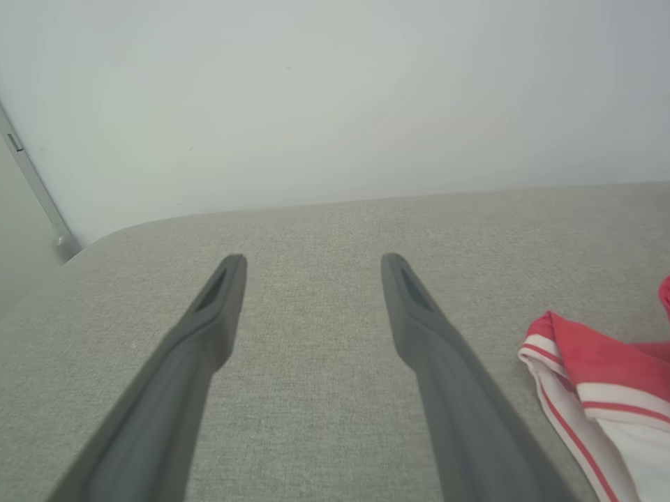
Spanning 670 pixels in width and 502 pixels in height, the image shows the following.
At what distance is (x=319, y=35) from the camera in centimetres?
52.6

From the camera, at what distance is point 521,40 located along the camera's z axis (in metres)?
0.517

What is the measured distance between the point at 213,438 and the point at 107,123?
65.3 centimetres

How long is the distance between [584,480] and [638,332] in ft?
0.386

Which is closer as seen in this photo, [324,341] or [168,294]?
[324,341]

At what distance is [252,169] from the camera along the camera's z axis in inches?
25.79

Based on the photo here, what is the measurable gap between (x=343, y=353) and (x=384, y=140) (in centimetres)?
46.8

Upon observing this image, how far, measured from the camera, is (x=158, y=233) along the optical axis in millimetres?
449

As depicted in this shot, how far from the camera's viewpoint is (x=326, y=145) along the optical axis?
2.034ft

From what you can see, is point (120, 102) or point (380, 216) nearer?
point (380, 216)

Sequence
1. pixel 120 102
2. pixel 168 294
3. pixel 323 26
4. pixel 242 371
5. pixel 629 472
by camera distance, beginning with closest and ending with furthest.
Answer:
pixel 629 472, pixel 242 371, pixel 168 294, pixel 323 26, pixel 120 102

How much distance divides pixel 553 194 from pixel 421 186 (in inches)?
10.14

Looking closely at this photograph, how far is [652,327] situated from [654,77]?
0.550 m

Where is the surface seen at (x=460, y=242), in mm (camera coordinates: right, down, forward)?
(125, -9, 340)

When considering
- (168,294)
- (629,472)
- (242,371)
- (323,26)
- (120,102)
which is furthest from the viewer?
(120,102)

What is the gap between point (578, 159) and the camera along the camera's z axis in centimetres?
61.5

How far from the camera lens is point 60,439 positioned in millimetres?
208

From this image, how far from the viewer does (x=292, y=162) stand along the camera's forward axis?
64.0 centimetres

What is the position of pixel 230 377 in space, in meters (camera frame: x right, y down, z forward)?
(-0.071, 0.086, 0.232)

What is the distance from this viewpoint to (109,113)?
605 millimetres

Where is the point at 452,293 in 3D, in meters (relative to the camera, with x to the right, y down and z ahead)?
(0.095, 0.034, 0.279)

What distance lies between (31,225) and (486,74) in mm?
909
